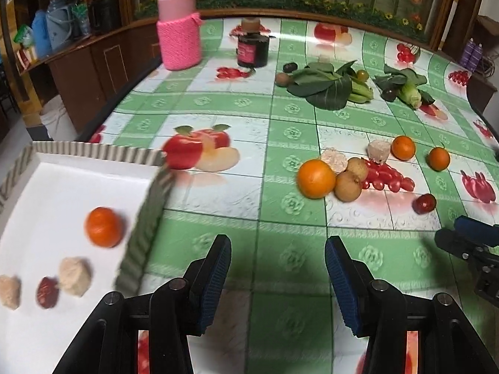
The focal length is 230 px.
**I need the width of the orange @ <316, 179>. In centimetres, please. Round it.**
Approximately 3 centimetres

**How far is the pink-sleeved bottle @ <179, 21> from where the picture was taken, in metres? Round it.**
Approximately 0.28 metres

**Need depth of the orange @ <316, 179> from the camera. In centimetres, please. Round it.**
Approximately 19 centimetres

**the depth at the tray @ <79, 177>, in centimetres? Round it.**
Approximately 18 centimetres

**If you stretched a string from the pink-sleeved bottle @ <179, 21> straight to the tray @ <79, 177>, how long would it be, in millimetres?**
Approximately 288 millimetres

